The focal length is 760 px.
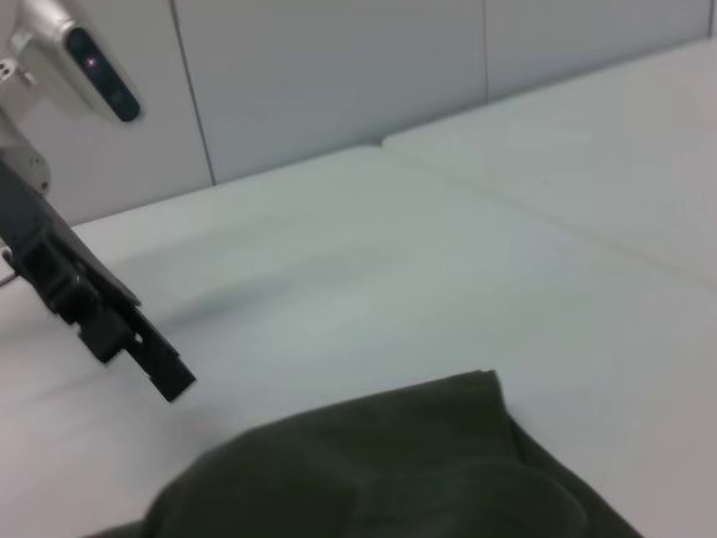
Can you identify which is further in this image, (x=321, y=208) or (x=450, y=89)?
(x=450, y=89)

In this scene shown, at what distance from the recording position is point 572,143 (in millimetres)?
860

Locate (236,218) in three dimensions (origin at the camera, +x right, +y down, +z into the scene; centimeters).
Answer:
(-12.8, -5.2, 79.3)

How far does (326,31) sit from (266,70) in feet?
0.28

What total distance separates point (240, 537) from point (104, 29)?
0.61 metres

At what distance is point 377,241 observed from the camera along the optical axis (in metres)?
0.70

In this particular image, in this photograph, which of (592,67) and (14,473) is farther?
(592,67)

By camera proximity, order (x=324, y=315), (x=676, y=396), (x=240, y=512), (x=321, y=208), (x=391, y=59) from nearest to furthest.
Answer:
1. (x=240, y=512)
2. (x=676, y=396)
3. (x=324, y=315)
4. (x=321, y=208)
5. (x=391, y=59)

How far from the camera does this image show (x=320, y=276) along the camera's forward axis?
2.130ft

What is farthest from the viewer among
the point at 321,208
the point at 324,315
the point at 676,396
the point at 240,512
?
the point at 321,208

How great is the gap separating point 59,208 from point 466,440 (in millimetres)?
593

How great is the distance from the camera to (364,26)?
0.92 m

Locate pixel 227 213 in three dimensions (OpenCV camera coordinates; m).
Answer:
(-0.140, -0.059, 0.810)

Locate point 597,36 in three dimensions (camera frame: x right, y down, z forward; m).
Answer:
(0.341, -0.332, 1.098)

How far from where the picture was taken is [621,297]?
1.811ft

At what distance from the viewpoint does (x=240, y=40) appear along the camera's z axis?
2.798ft

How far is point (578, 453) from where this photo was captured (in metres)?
0.42

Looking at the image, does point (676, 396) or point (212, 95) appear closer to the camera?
point (676, 396)

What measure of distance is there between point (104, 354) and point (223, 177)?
52.8 cm

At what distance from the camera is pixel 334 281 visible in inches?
25.14

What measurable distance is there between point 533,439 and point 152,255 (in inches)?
17.43

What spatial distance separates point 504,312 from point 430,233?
0.16m

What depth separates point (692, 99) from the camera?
935mm
